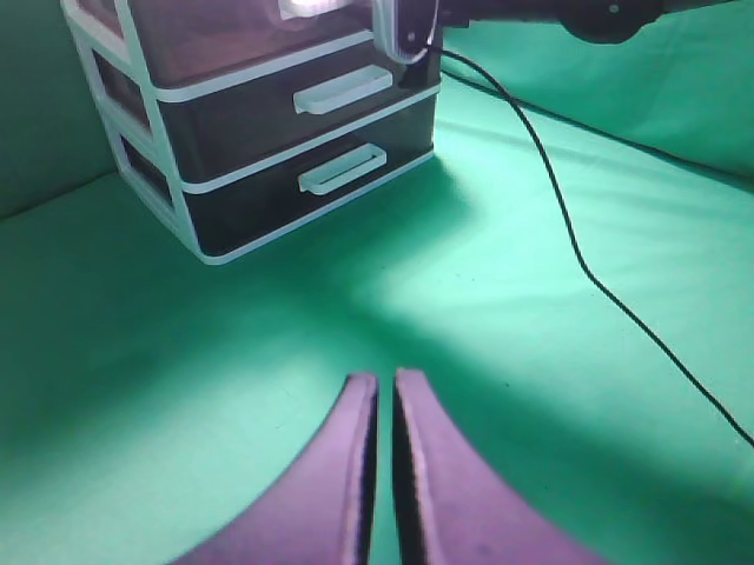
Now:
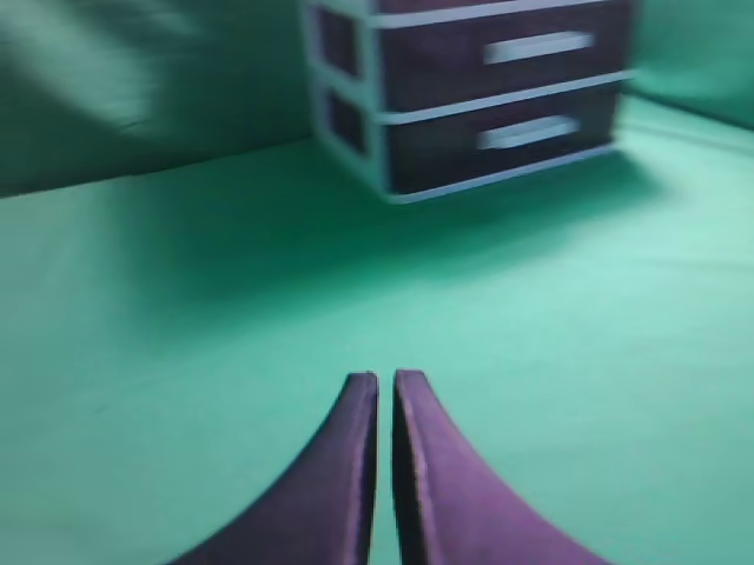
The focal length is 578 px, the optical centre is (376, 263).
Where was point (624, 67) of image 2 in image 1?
[429, 85]
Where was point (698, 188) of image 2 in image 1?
[503, 205]
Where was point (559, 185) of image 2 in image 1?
[380, 214]
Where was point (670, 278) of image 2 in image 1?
[478, 327]
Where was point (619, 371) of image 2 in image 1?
hidden
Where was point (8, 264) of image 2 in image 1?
out of view
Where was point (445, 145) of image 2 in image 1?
[260, 197]
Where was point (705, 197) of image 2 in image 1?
[509, 215]
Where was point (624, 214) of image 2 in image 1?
[440, 248]
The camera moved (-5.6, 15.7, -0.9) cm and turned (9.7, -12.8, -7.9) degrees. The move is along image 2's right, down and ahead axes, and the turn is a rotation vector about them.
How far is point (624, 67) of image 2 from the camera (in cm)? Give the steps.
In image 1: (429, 85)
Lens distortion: small
With the camera's turn undone = (429, 85) rotated by (-9.7, 12.8, 7.9) degrees = (578, 200)
Parallax in y = 200 − 67 = 133 px
Pixels from centre = 200 − 263 = -63 px
Depth = (focal length × move down − pixels from centre × move ahead) ÷ parallax = (578 × 15.7 − (-63) × (-0.9)) ÷ 133 = (9074.6 − 56.7) ÷ 133 = 9017.9 ÷ 133 = 67.8 cm
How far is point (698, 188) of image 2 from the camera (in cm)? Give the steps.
In image 1: (503, 205)
Lens distortion: small
With the camera's turn undone = (503, 205) rotated by (-9.7, 12.8, 7.9) degrees = (648, 331)
Parallax in y = 331 − 188 = 143 px
Pixels from centre = 331 − 263 = 68 px
Depth = (focal length × move down − pixels from centre × move ahead) ÷ parallax = (578 × 15.7 − 68 × (-0.9)) ÷ 143 = (9074.6 − (-61.2)) ÷ 143 = 9135.8 ÷ 143 = 63.9 cm
